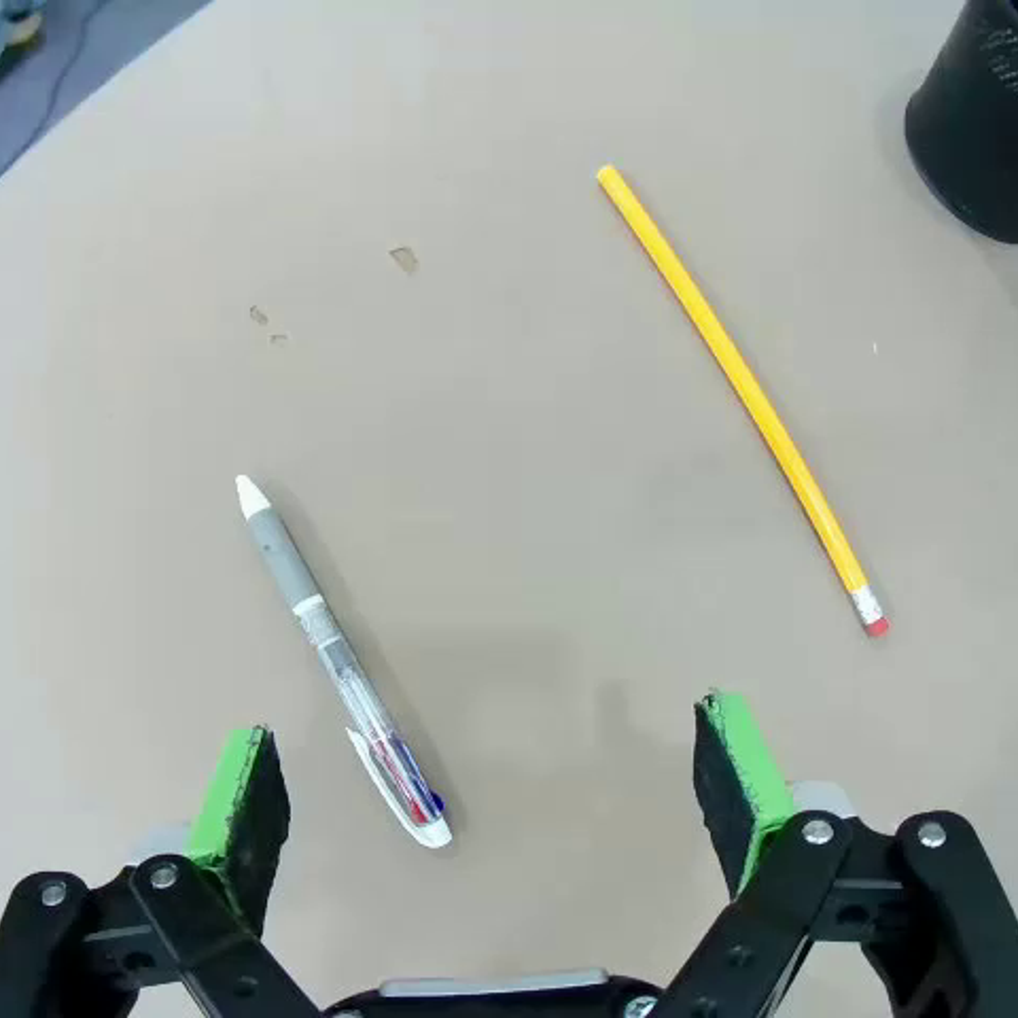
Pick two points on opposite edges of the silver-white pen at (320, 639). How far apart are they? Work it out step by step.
Actual size ≈ 13.8 cm
Edges: (238, 494), (439, 848)
Size in the image = sqrt((439 - 238)^2 + (848 - 494)^2) = 407 px
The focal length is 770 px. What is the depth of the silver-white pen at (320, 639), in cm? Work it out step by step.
Depth = focal length * actual size / size in the image = 770 * 13.8 / 407 = 26.1 cm
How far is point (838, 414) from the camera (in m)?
0.238
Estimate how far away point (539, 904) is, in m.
0.237
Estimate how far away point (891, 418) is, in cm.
23.4
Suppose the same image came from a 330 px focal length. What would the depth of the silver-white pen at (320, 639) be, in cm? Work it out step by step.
Depth = focal length * actual size / size in the image = 330 * 13.8 / 407 = 11.2 cm
